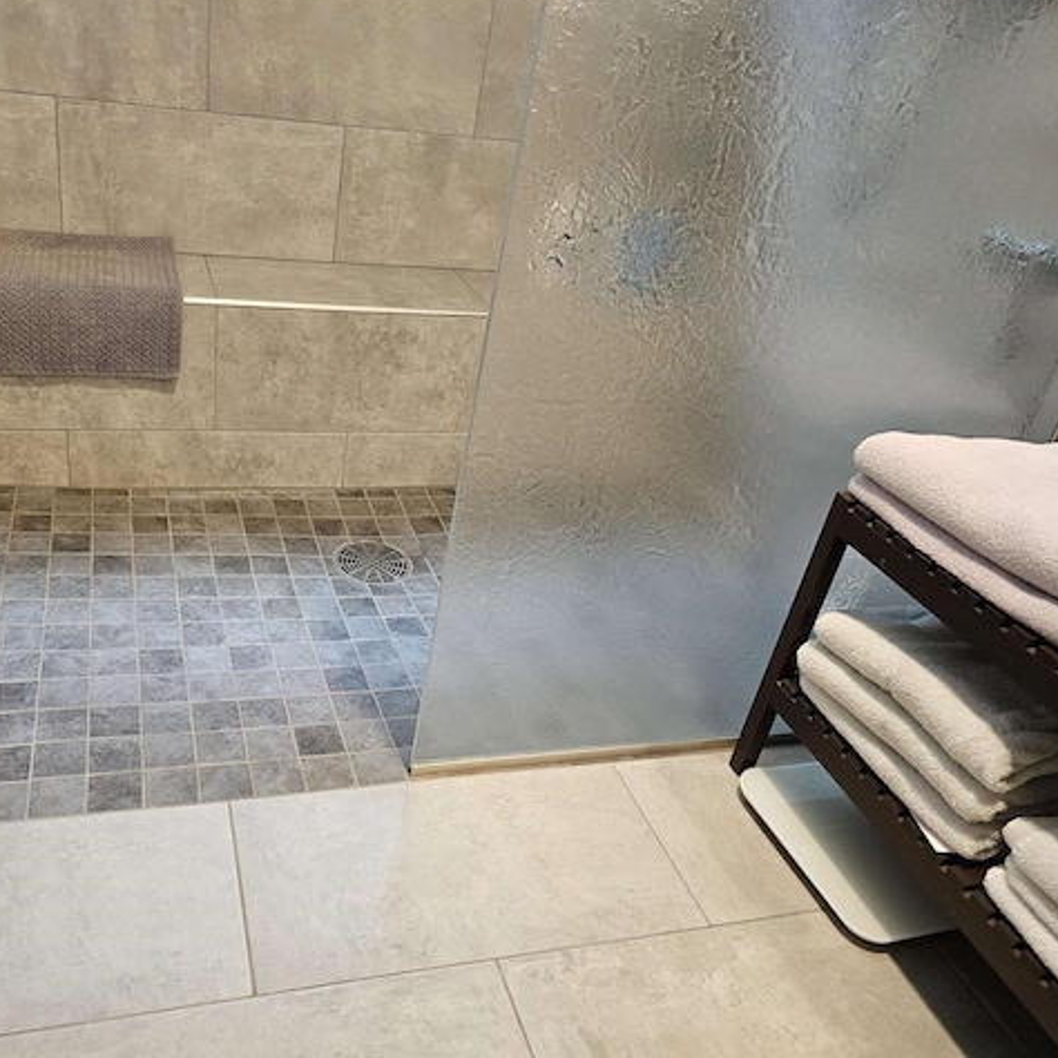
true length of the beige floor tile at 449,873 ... 1.9 feet
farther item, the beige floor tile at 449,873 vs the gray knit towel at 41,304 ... the gray knit towel
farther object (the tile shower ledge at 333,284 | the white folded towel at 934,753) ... the tile shower ledge
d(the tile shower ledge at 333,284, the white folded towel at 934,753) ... 5.0 feet
